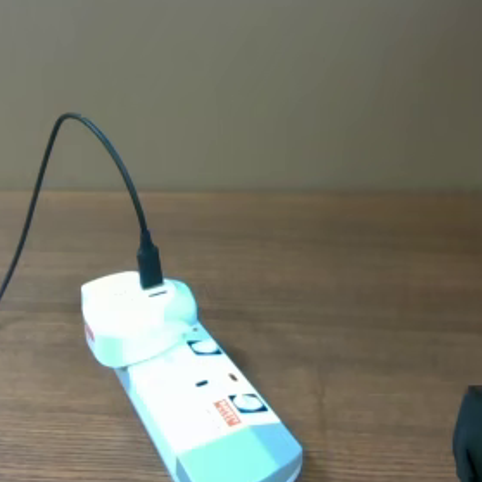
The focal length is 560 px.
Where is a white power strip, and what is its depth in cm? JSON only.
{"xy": [228, 448], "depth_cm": 28.7}
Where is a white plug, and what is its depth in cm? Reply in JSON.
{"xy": [140, 320], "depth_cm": 33.9}
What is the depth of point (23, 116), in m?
0.628
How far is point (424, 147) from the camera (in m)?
0.622
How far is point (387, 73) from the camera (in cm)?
58.7
